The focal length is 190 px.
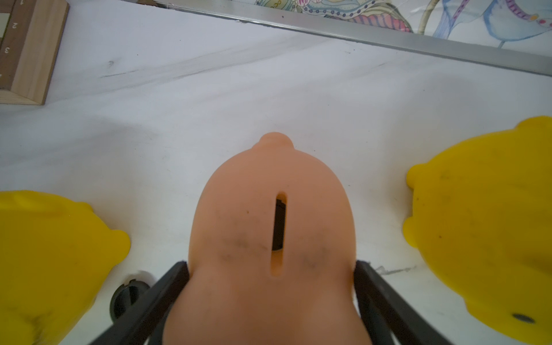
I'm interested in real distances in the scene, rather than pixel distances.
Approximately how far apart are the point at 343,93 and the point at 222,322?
0.666 feet

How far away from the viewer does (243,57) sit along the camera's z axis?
0.689 ft

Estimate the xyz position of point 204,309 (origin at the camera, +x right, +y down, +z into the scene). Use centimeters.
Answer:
(-2.2, 4.6, 6.7)

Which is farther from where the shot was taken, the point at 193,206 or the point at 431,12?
the point at 431,12

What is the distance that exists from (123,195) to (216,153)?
95 millimetres

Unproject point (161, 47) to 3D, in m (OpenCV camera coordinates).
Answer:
(-0.119, -0.121, 0.213)

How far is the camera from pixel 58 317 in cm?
11.8

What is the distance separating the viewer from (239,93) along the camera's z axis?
20.2cm

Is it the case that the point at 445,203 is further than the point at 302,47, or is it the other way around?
the point at 302,47

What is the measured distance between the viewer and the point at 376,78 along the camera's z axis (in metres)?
0.203

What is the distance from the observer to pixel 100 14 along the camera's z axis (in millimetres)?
221

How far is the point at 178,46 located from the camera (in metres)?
0.213

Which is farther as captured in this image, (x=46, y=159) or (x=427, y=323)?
(x=46, y=159)

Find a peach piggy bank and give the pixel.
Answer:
(268, 214)

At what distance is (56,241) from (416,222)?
0.812ft

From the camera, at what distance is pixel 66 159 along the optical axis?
19.1 cm

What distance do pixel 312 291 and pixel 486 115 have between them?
25.3 cm

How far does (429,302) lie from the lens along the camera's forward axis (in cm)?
16.7
